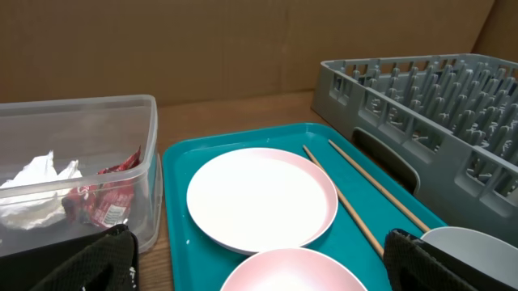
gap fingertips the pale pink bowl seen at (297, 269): 15.5 cm
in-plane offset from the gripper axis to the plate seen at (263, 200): right: 0.5 cm, then down: 14.1 cm
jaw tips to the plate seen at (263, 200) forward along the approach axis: 20.3 cm
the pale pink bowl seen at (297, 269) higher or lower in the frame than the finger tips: lower
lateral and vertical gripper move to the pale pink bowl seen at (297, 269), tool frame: right: 3.3 cm, then down: 12.4 cm
